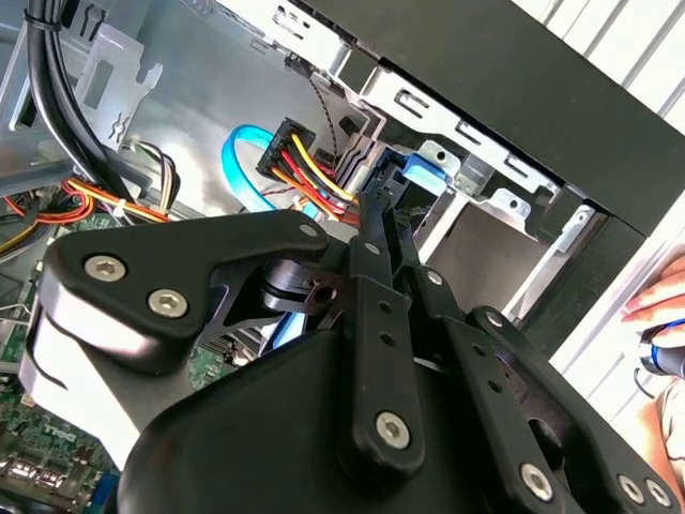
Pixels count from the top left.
Q1. Looking at this photo, what's the depth of the point at (295,118) (cm)? Format: JSON
A1. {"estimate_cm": 30.5}

Q2. How far back is the point at (351,193) relative to the point at (522,107), as seen by the camera (cm)? Format: JSON
A2. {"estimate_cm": 3.2}

Q3. The point at (402,465) is how far from the camera (cm)? Format: JSON
A3. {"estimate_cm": 6.1}

